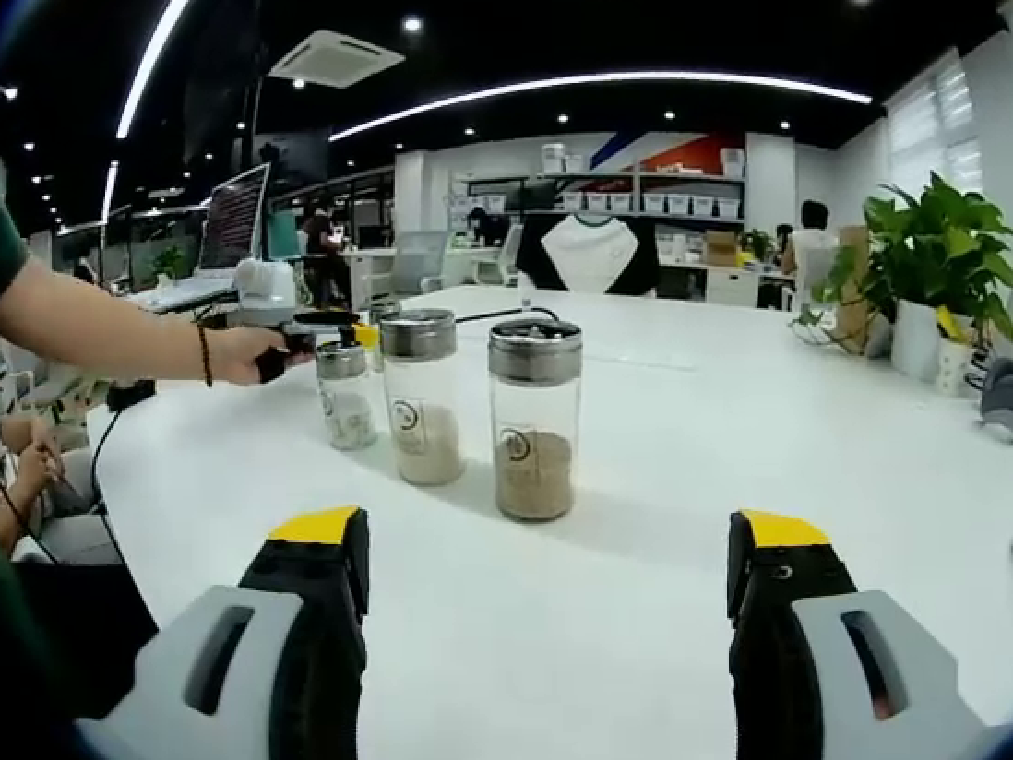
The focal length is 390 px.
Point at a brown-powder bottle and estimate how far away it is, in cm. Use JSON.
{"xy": [536, 419], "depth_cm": 21.0}
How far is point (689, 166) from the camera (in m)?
4.552
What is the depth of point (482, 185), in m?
5.336
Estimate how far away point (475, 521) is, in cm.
23.0
